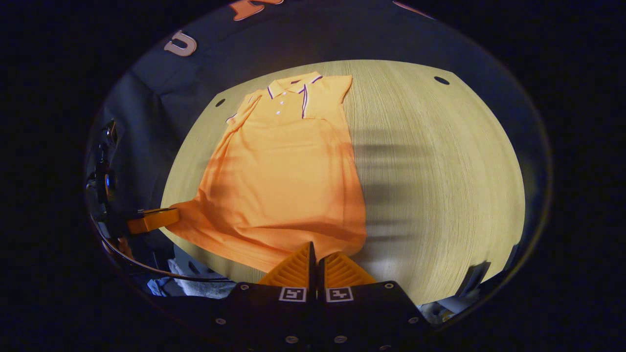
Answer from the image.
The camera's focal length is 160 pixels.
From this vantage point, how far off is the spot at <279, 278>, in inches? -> 3.4 in
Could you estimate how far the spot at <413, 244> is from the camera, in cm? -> 16.5 cm
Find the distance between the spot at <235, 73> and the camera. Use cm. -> 46.5 cm
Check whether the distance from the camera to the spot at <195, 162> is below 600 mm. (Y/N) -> Y
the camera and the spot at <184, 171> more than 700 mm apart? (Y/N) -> N
